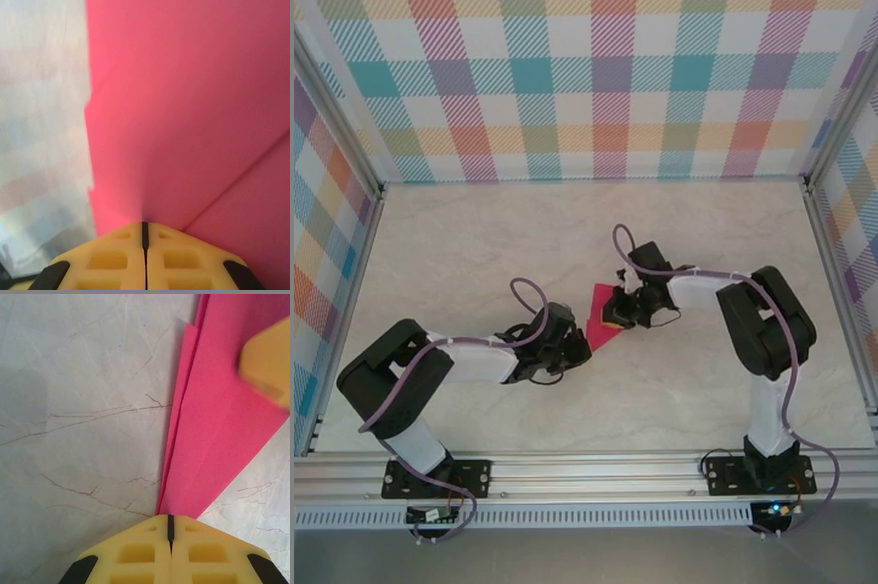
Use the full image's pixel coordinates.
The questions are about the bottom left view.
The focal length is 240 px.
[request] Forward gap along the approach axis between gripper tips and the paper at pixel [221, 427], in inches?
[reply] ~1.2 inches
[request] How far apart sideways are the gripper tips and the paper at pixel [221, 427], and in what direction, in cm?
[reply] 2.3 centimetres right
